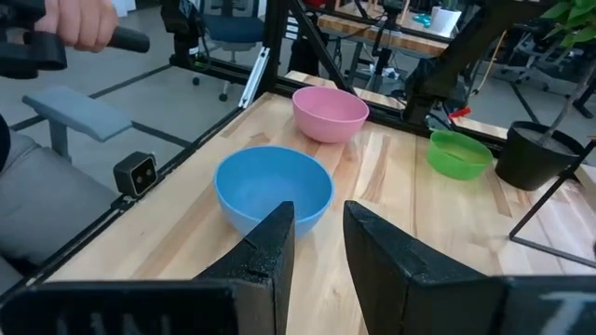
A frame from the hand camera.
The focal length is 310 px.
Figure out whether the blue bowl located at (267,175) lies left or right of the hand.
Left

The pink bowl located at (326,124) sideways from the fingers: how far?
Right by 4 cm

How far should I advance the hand so its fingertips are level with the blue bowl located at (267,175)?
32 cm

Going 100 cm along the direction the fingers point: short of the pink bowl located at (326,124) still? Write 1 for yes and 0 for no.
0

